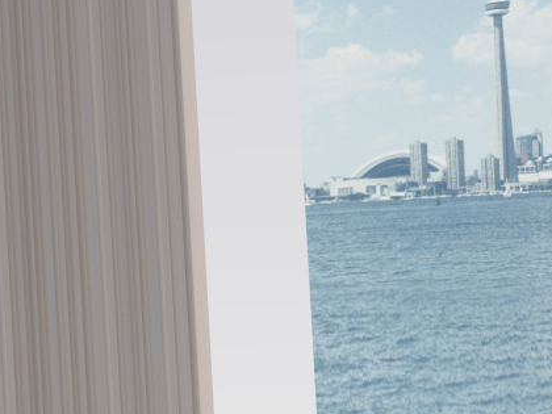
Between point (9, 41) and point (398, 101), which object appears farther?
point (398, 101)

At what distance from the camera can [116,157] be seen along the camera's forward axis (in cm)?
231

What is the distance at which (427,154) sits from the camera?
32.3m

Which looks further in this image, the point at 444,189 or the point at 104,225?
the point at 444,189

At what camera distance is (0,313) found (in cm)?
226

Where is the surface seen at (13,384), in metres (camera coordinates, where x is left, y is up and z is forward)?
(0.52, -0.36, 2.29)

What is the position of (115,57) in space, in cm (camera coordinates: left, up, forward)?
(32, 30, 232)

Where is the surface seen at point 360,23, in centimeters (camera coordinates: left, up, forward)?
(-231, 511, 3296)

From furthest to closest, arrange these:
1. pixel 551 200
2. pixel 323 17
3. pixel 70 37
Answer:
pixel 323 17
pixel 551 200
pixel 70 37

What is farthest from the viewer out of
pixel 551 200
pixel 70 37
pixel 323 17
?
pixel 323 17

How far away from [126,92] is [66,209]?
0.87 ft

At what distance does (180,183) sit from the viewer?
2.31 metres

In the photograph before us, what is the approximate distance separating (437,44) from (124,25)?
1198 inches

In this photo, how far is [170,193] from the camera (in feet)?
7.57

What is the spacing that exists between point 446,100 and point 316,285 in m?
6.32

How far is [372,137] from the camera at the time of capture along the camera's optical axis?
32901 mm

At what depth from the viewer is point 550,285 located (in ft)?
102

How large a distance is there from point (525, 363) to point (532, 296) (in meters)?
1.76

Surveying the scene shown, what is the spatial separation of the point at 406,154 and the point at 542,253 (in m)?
4.39

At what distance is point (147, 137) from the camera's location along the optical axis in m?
2.34

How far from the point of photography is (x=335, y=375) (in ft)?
110

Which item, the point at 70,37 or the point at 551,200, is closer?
the point at 70,37

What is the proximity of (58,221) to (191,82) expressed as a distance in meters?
0.39
